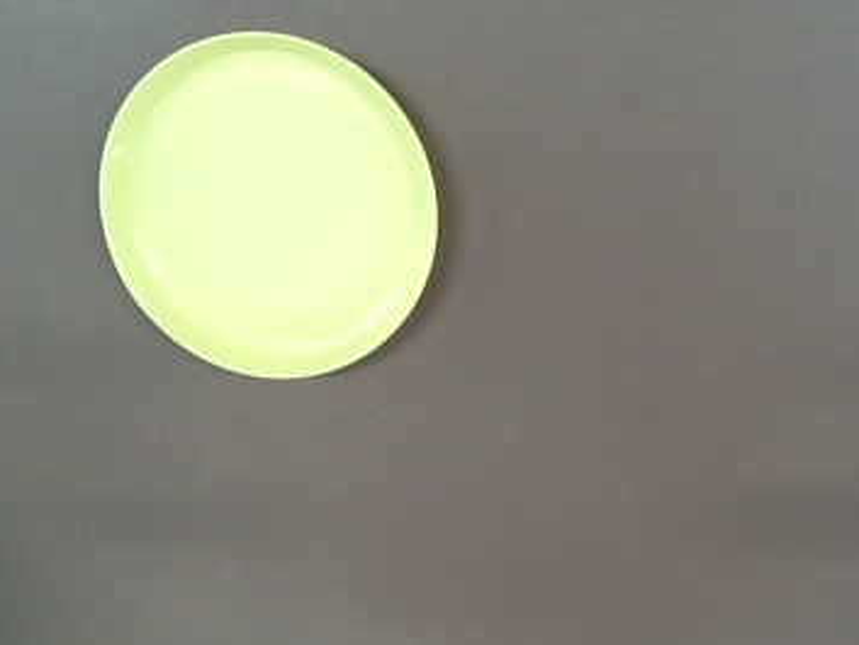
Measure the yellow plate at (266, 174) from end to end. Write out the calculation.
Physical size ≈ 18.5 cm
Edges: (268, 35), (268, 376)
Size in the image = 376 − 35 = 341 px
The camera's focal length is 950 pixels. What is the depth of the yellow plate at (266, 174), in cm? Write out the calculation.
Distance = focal length × physical size / size in the image = 950 × 18.5 / 341 = 51.5 cm
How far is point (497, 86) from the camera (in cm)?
50.6
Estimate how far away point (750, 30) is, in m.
0.494
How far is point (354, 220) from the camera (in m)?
0.528
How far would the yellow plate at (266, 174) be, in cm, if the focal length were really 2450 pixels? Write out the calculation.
Distance = focal length × physical size / size in the image = 2450 × 18.5 / 341 = 132.9 cm
